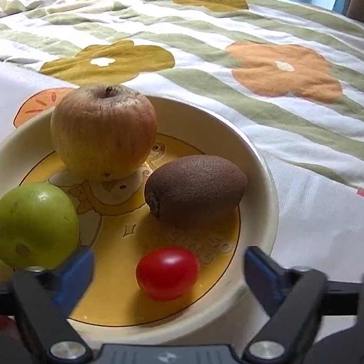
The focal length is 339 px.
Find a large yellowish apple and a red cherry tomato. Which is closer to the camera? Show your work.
Large yellowish apple: pixel (103, 136), depth: about 20.3 cm
Red cherry tomato: pixel (168, 273), depth: about 16.7 cm
Comparison: 16.7 < 20.3
Closer: red cherry tomato
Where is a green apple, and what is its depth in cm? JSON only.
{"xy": [33, 224], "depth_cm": 16.6}
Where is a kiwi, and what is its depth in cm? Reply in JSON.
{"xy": [195, 186], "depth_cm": 19.7}
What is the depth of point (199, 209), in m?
0.195
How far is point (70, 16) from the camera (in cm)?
92.7
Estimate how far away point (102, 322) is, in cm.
17.2
